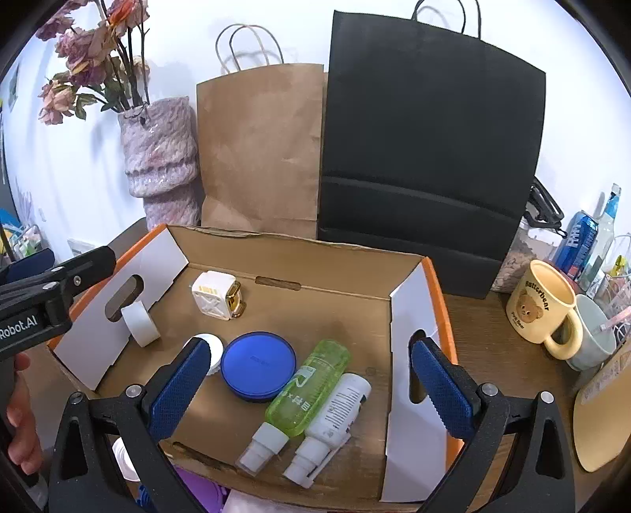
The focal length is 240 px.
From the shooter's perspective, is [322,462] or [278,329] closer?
[322,462]

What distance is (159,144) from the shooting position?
0.864 feet

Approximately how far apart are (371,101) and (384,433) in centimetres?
29.8

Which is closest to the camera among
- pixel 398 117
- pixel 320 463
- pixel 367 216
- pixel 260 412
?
pixel 320 463

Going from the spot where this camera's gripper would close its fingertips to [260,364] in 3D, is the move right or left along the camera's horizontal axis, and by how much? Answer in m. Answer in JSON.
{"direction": "left", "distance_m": 0.045}

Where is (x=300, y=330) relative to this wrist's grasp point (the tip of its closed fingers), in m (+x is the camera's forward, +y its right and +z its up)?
(0.112, -0.013, -0.028)

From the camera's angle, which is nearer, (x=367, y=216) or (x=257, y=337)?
(x=257, y=337)

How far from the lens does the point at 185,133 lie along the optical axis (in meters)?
0.292

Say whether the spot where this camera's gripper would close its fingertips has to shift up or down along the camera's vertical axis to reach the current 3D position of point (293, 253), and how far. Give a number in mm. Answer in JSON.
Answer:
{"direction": "up", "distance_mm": 51}

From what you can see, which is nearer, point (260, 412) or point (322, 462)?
point (322, 462)

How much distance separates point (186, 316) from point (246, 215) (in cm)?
17.0

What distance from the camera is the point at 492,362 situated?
0.660 feet

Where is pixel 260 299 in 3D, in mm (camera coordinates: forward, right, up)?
(273, -59, -37)

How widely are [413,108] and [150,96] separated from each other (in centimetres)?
45.4

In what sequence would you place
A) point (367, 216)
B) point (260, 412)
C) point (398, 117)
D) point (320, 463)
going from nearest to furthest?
1. point (320, 463)
2. point (260, 412)
3. point (398, 117)
4. point (367, 216)

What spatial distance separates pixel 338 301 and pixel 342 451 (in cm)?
16.5

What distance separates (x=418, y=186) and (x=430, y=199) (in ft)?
0.069

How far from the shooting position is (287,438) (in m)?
0.139

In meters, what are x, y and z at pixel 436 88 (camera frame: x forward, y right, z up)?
(0.166, 0.122, 0.175)

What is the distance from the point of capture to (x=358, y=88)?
7.38 inches

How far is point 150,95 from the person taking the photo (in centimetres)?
29.5

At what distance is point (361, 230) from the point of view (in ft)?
0.903

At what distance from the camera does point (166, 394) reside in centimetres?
6.3

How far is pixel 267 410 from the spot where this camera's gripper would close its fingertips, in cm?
7.7

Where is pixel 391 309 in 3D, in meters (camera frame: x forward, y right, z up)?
(0.255, 0.088, -0.047)

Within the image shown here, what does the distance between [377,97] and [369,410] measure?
11.27 inches

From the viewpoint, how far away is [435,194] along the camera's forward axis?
0.754ft
